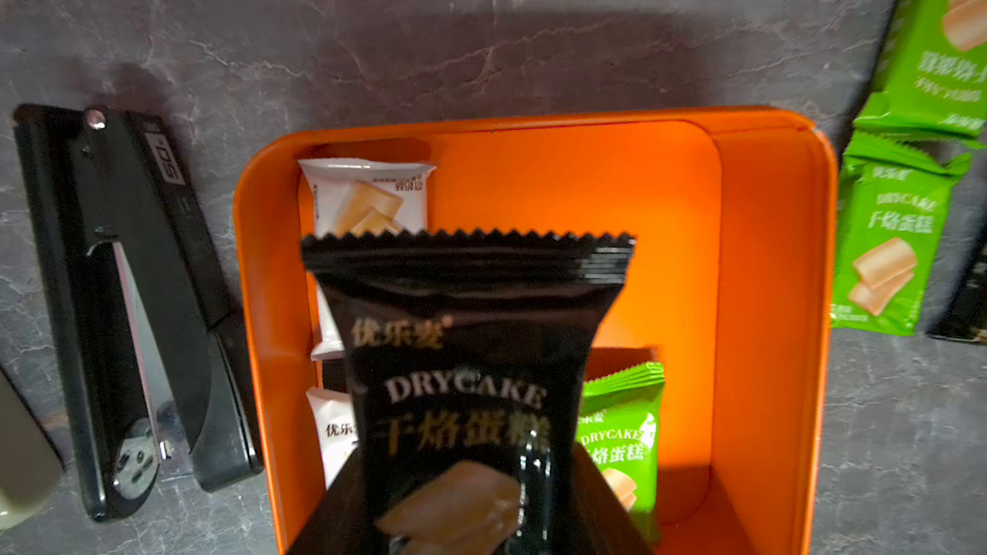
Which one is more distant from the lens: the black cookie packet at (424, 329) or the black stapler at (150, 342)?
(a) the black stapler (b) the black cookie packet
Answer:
(a) the black stapler
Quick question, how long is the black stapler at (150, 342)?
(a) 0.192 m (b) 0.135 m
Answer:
(b) 0.135 m
